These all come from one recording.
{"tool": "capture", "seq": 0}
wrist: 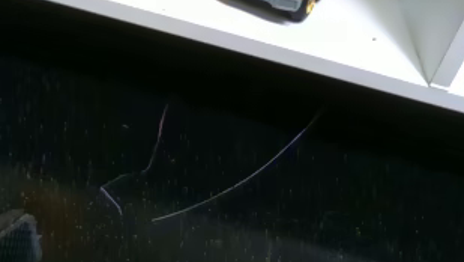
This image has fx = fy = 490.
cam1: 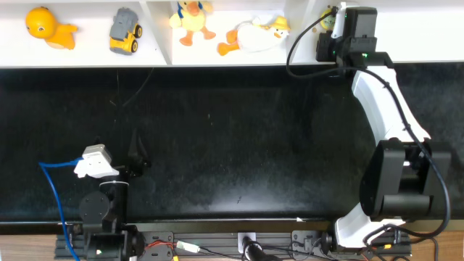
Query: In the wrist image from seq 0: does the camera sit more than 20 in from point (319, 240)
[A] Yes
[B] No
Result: [B] No
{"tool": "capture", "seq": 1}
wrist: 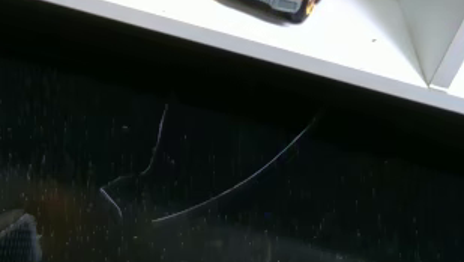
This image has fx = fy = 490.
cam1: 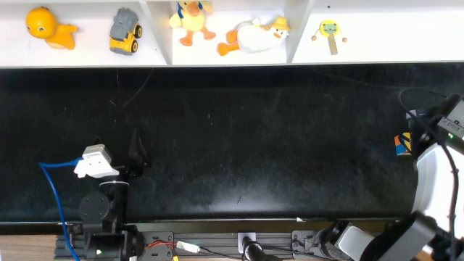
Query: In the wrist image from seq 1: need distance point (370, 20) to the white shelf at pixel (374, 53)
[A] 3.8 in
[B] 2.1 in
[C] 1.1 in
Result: [B] 2.1 in
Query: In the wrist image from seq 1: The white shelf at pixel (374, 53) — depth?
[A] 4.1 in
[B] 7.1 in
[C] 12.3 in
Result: [C] 12.3 in
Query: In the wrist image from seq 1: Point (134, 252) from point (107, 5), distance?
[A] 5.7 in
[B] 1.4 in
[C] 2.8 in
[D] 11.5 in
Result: [A] 5.7 in
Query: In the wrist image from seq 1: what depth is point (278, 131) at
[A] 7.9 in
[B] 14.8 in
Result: [B] 14.8 in
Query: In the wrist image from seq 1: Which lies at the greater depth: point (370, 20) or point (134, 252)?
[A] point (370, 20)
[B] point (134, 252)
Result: [A] point (370, 20)
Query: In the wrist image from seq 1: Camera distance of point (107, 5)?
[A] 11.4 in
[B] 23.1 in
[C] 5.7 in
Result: [A] 11.4 in
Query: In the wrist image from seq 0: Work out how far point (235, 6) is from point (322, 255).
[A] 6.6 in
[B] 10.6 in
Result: [A] 6.6 in
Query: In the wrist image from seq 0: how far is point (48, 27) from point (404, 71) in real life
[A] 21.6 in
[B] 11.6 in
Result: [B] 11.6 in
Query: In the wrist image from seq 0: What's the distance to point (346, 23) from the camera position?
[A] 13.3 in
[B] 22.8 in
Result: [A] 13.3 in
